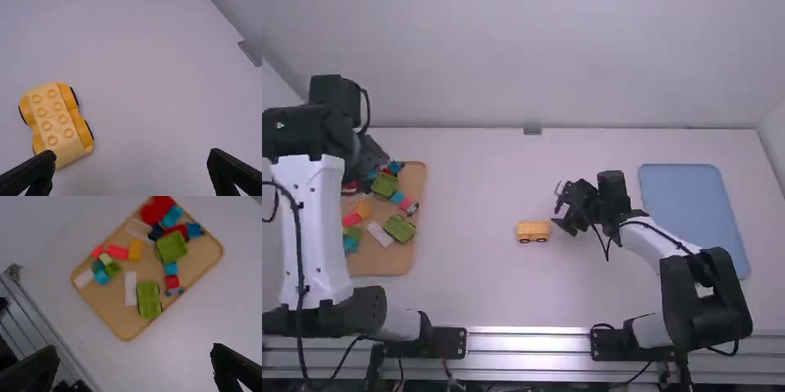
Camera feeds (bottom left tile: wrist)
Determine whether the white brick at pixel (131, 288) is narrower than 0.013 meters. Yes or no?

no

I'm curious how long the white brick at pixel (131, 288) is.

approximately 0.098 meters

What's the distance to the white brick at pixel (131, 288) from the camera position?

approximately 0.452 meters

